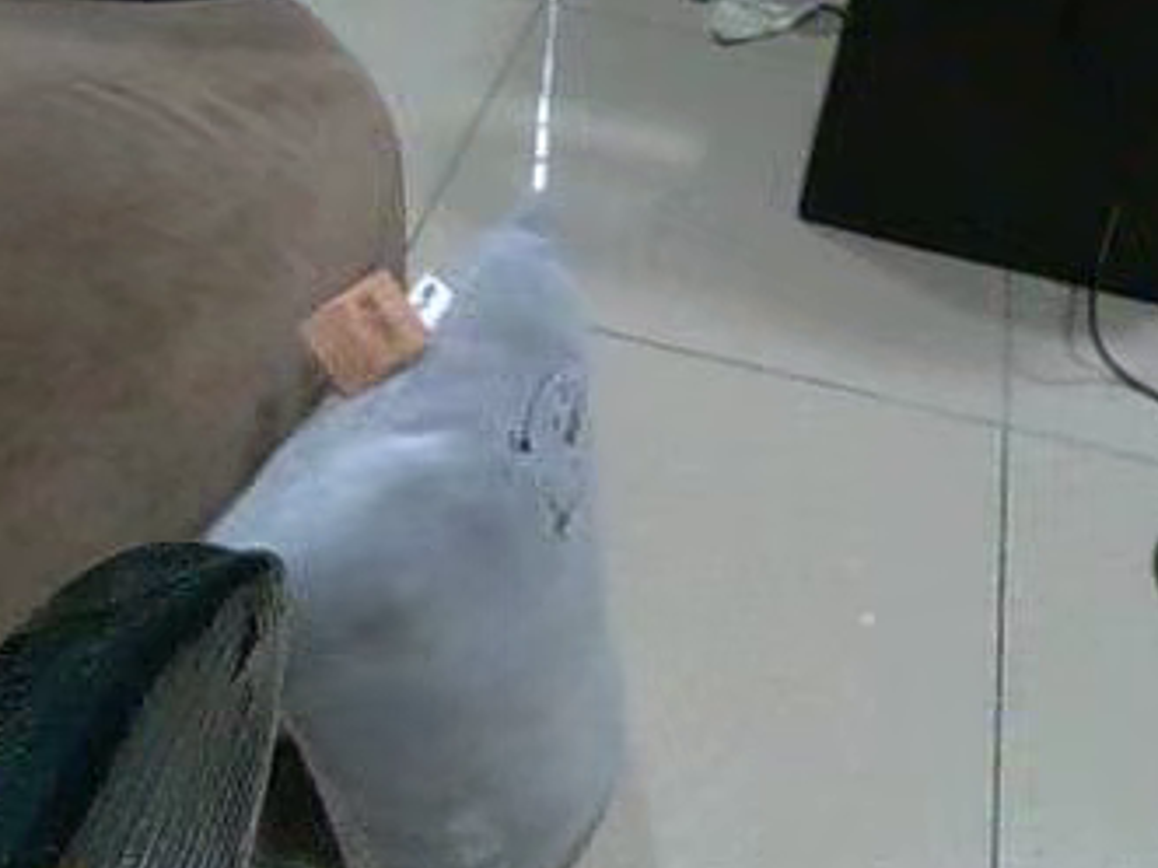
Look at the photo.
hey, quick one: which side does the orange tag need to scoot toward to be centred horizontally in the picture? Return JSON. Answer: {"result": "right"}
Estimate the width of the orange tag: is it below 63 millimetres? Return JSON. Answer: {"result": true}
